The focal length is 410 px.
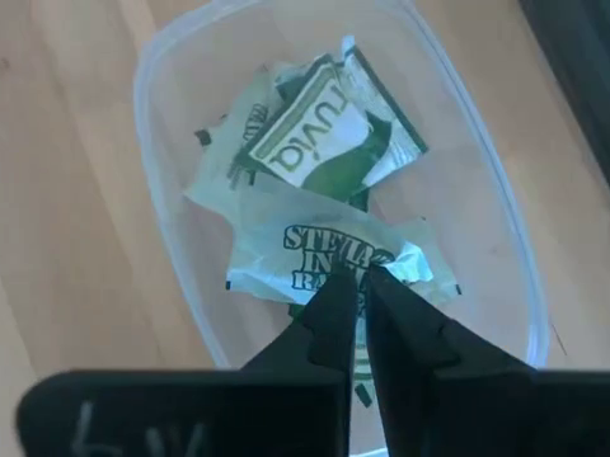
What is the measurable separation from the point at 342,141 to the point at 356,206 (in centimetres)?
2.3

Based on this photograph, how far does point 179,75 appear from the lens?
165mm

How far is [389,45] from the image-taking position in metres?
0.163

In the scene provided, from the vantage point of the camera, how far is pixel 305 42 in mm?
164

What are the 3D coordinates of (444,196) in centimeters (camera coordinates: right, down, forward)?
(5.4, -1.2, 15.7)

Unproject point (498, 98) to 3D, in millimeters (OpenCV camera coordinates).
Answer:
(78, -52, 162)

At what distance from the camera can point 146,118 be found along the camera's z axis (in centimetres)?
16.3

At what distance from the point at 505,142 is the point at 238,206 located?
0.351 feet

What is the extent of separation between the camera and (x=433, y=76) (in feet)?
0.528

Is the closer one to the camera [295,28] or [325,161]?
[325,161]

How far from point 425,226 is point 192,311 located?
93 millimetres

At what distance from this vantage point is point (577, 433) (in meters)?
0.035

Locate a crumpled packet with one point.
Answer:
[333, 259]

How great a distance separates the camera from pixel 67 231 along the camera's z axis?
0.521 ft

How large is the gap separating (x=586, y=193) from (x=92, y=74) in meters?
0.203

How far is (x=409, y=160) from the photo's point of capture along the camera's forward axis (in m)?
0.149
